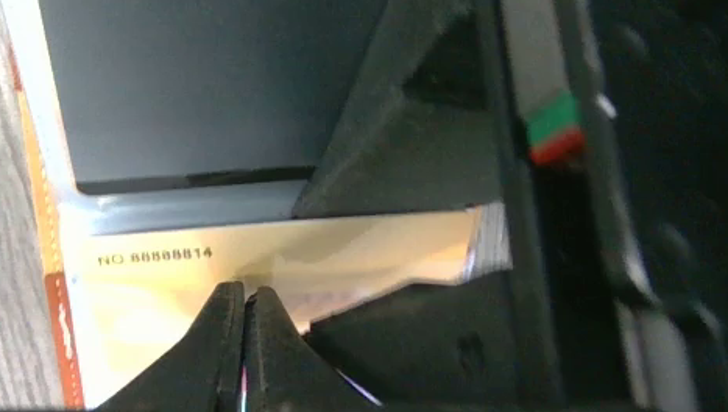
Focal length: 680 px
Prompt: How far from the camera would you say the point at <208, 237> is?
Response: Around 13.9 cm

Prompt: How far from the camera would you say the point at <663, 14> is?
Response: Around 7.3 cm

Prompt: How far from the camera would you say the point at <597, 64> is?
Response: Around 6.8 cm

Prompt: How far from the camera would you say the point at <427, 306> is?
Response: Around 9.0 cm

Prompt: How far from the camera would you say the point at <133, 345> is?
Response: Around 14.9 cm

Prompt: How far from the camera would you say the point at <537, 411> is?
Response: Around 3.6 cm

